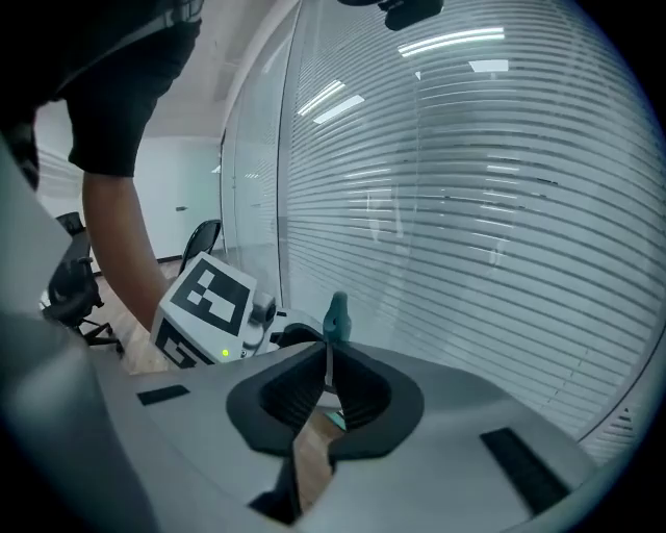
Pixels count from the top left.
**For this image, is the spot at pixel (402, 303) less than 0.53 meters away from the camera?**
yes

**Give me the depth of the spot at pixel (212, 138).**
249.2 centimeters or so.

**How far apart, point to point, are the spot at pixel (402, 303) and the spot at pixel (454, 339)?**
approx 12.5 centimeters

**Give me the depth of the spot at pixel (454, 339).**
Somewhere near 23.1 centimeters.

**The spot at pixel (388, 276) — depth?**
The camera is 32.6 centimeters from the spot at pixel (388, 276).

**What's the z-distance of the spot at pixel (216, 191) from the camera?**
The depth is 296.4 centimeters.

